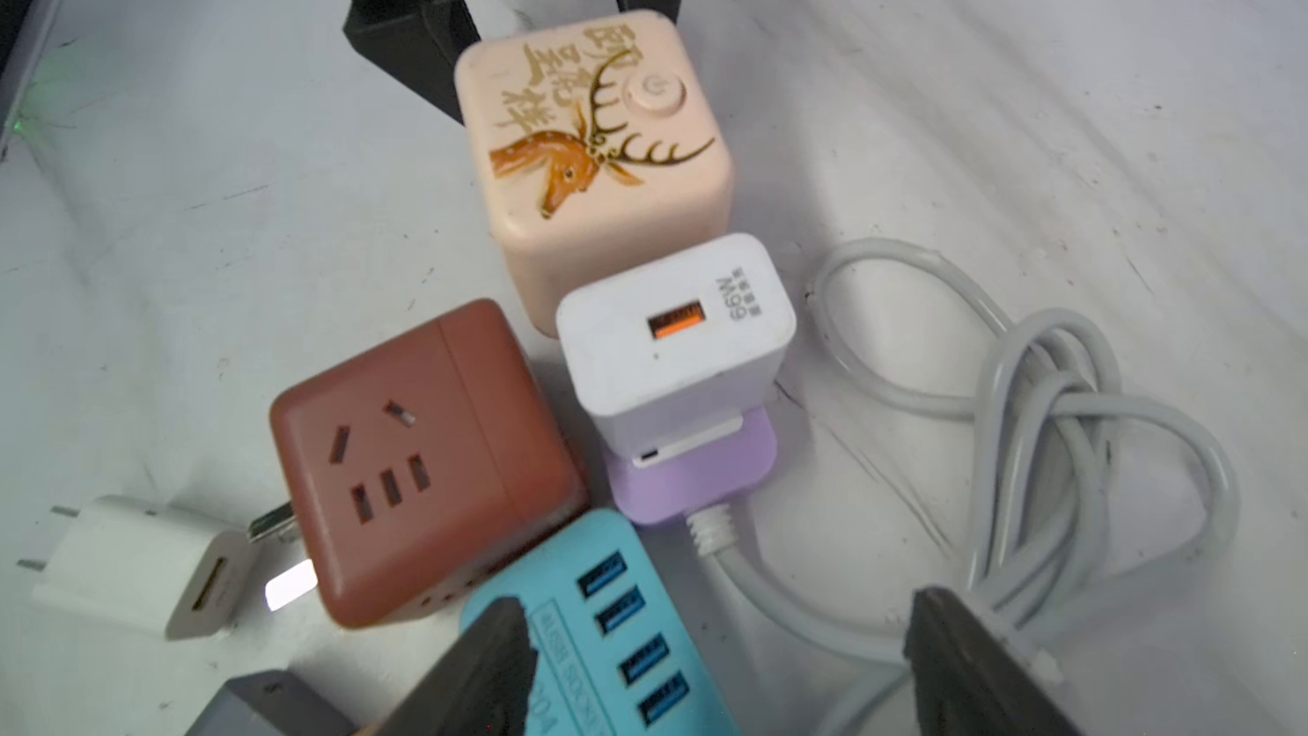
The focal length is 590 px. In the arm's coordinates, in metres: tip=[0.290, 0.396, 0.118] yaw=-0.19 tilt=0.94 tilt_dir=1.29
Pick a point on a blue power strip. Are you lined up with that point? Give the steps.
Blue power strip: at (612, 651)
Spot straight below the gripper: (689, 625)
Error right in the image ≈ -0.019 m
Error up in the image ≈ -0.006 m
Image right, in the arm's axes = (cos(yaw), sin(yaw)) = (cos(-0.19), sin(-0.19)) = (0.982, -0.189)
Image up, in the arm's axes = (-sin(yaw), cos(yaw)) = (0.189, 0.982)
Move = error right × image right + error up × image up = -0.019 × (0.982, -0.189) + (-0.006) × (0.189, 0.982) = (-0.020, -0.002) m
Goal = tip + move = (0.290, 0.396) + (-0.020, -0.002) = (0.270, 0.394) m
Length of the move = √((-0.020)² + (-0.002)²) = 0.02010 m
Lined up (within 0.02 m)? 0.02010 ≥ 0.02, so no
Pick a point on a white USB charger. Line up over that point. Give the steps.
White USB charger: at (679, 328)
Spot straight below the gripper: (689, 625)
Error right in the image ≈ -0.008 m
Error up in the image ≈ 0.057 m
Image right, in the arm's axes = (cos(yaw), sin(yaw)) = (cos(-0.19), sin(-0.19)) = (0.982, -0.189)
Image up, in the arm's axes = (-sin(yaw), cos(yaw)) = (0.189, 0.982)
Move = error right × image right + error up × image up = -0.008 × (0.982, -0.189) + 0.057 × (0.189, 0.982) = (0.003, 0.057) m
Goal = tip + move = (0.290, 0.396) + (0.003, 0.057) = (0.293, 0.453) m
Length of the move = √(0.003² + 0.057²) = 0.057 m
Lined up before the move (within 0.02 m)? 0.057 ≥ 0.02, so no
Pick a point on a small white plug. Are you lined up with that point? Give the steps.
Small white plug: at (147, 561)
Spot straight below the gripper: (689, 625)
Error right in the image ≈ -0.141 m
Error up in the image ≈ 0.012 m
Image right, in the arm's axes = (cos(yaw), sin(yaw)) = (cos(-0.19), sin(-0.19)) = (0.982, -0.189)
Image up, in the arm's axes = (-sin(yaw), cos(yaw)) = (0.189, 0.982)
Move = error right × image right + error up × image up = -0.141 × (0.982, -0.189) + 0.012 × (0.189, 0.982) = (-0.136, 0.038) m
Goal = tip + move = (0.290, 0.396) + (-0.136, 0.038) = (0.154, 0.434) m
Length of the move = √((-0.136)² + 0.038²) = 0.141 m
Lined up (within 0.02 m)? 0.141 ≥ 0.02, so no
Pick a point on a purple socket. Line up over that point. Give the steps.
Purple socket: at (706, 471)
Spot straight below the gripper: (689, 625)
Error right in the image ≈ 0.003 m
Error up in the image ≈ 0.036 m
Image right, in the arm's axes = (cos(yaw), sin(yaw)) = (cos(-0.19), sin(-0.19)) = (0.982, -0.189)
Image up, in the arm's axes = (-sin(yaw), cos(yaw)) = (0.189, 0.982)
Move = error right × image right + error up × image up = 0.003 × (0.982, -0.189) + 0.036 × (0.189, 0.982) = (0.010, 0.035) m
Goal = tip + move = (0.290, 0.396) + (0.010, 0.035) = (0.300, 0.431) m
Length of the move = √(0.010² + 0.035²) = 0.036 m
Lined up before the move (within 0.02 m)? 0.036 ≥ 0.02, so no
